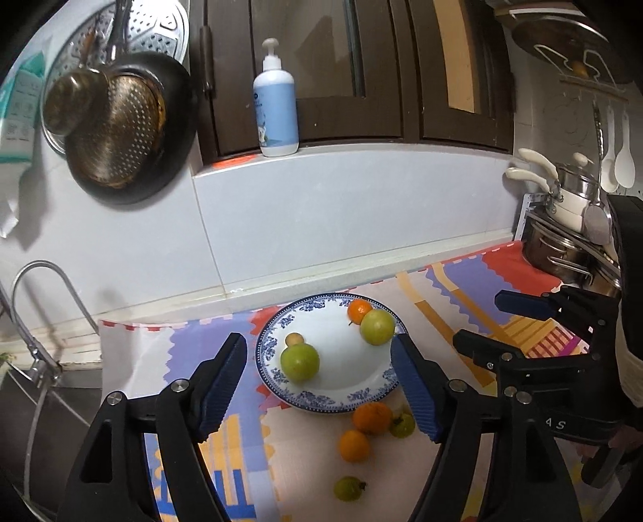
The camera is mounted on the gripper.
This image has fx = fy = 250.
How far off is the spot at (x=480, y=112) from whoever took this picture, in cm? It's 40.6 cm away.
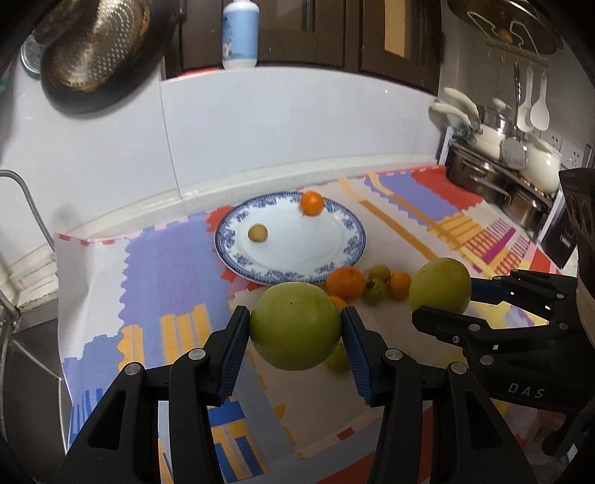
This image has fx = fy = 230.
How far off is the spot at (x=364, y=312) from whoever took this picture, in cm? It's 24.2 cm away.
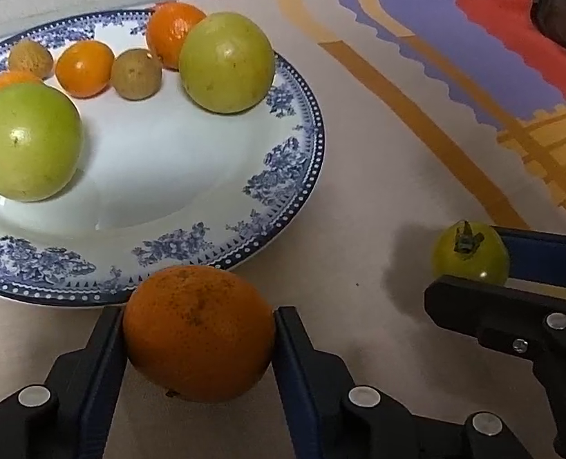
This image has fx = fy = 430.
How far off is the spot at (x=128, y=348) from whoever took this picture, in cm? It's 10.5 cm away.
